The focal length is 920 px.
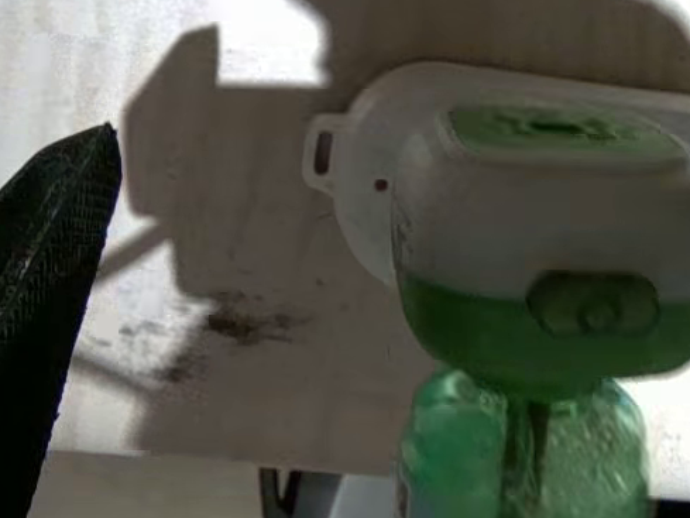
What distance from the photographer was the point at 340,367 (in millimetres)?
254

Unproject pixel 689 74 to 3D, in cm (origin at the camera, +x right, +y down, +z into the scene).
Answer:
(8.7, -4.7, 22.3)

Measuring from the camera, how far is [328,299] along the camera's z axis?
9.72 inches

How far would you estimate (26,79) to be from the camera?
230 millimetres

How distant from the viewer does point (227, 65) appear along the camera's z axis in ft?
0.747

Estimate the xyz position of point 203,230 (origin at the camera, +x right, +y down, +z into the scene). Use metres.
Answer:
(-0.037, -0.008, 0.242)

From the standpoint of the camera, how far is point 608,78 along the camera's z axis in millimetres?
225

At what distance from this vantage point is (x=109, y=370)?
25.6 centimetres

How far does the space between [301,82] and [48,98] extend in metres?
0.064

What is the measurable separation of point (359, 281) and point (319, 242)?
0.049 feet

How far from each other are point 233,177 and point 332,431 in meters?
0.078

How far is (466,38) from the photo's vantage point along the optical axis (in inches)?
8.78

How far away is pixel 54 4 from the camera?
0.738 feet

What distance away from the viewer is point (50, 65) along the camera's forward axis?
0.229 m

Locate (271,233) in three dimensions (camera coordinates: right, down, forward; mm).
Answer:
(-19, -7, 241)
